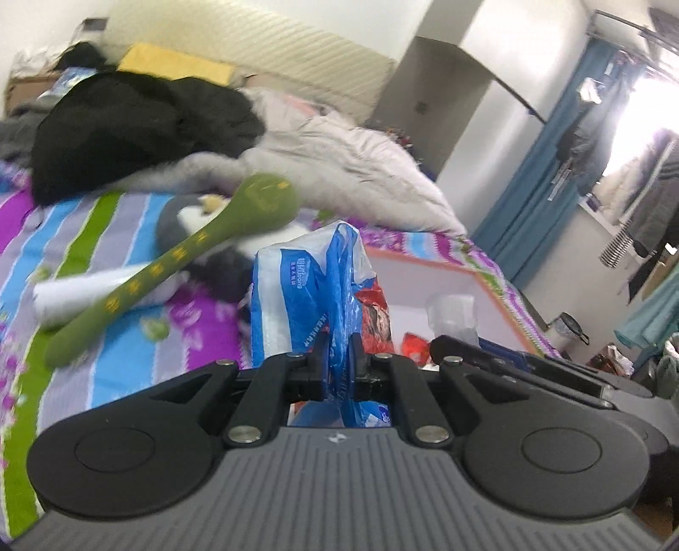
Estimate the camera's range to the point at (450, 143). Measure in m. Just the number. 1.91
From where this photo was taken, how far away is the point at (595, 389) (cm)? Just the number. 13
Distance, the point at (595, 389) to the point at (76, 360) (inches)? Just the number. 19
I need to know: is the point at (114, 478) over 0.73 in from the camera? Yes.
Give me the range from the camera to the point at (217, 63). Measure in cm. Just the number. 144
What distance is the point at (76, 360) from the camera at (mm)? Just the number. 273
